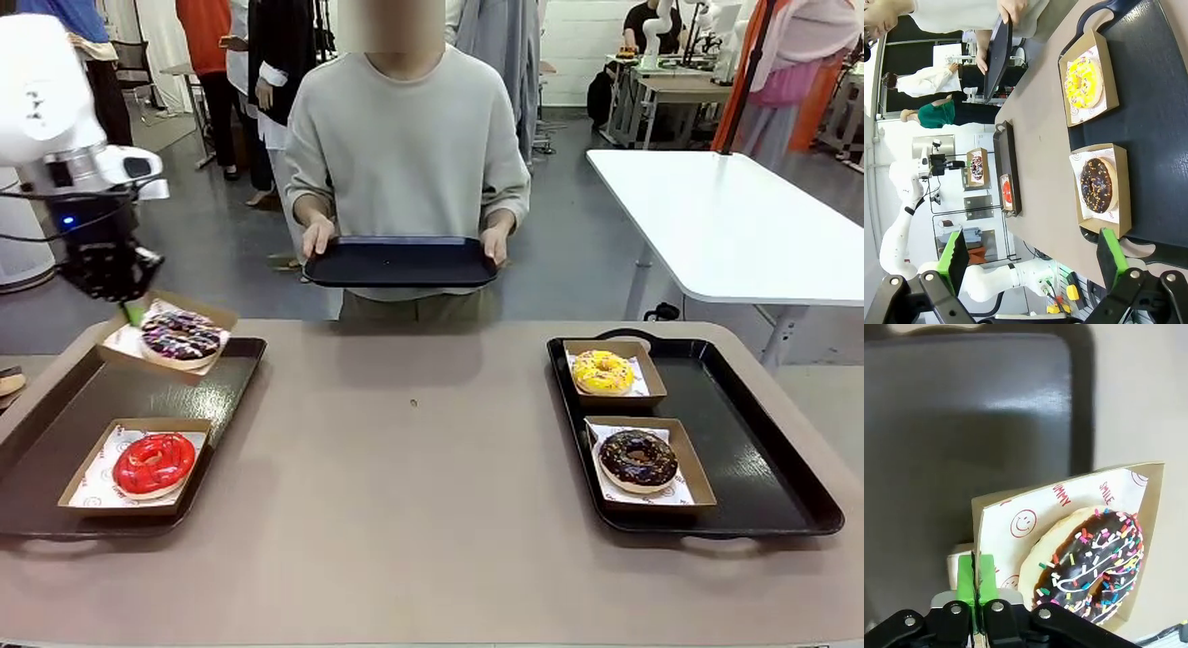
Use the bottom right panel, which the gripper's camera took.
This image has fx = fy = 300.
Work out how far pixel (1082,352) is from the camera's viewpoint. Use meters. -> 0.271 m
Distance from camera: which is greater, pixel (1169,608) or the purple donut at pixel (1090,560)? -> pixel (1169,608)
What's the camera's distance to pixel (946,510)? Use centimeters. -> 29.5 cm
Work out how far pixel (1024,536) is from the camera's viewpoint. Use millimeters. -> 158 mm
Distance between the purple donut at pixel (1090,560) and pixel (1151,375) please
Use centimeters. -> 23.8 cm
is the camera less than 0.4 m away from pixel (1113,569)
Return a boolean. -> true
